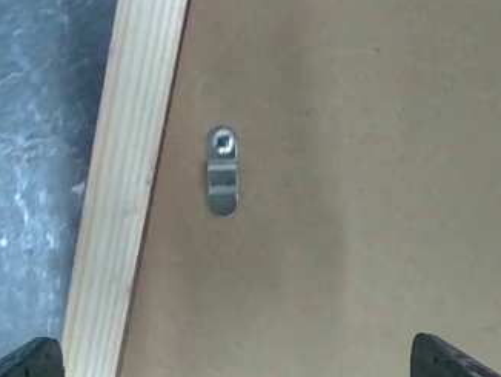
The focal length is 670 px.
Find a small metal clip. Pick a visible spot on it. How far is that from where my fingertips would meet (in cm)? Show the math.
Where the fingertips would meet: pixel (233, 353), depth ≈ 14.9 cm
Small metal clip: pixel (220, 148), depth ≈ 17.9 cm
Forward = object depth - fingertip depth = 17.9 - 14.9 = 3.0 cm
Right of the fingertips ≈ -0.4 cm
Down from the fingertips ≈ -5.1 cm
Distance = √(forward² + right² + down²) = √(3.0² + (-0.4)² + (-5.1)²) = 5.9 cm
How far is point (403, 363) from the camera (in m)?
0.204
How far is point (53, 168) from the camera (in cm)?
17.8
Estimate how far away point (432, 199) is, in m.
0.189
